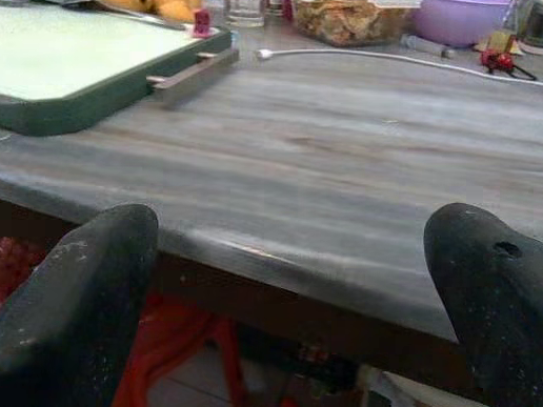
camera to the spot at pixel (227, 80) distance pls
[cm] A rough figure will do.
Maybe 37 centimetres.
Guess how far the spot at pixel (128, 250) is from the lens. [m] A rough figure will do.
Roughly 0.08 metres.
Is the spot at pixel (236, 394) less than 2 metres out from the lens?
Yes.
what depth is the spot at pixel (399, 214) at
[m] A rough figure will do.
Close to 0.21 metres.
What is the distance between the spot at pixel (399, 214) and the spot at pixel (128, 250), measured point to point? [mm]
They're about 158 millimetres apart.
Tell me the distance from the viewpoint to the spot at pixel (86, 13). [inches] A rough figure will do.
The depth is 19 inches.
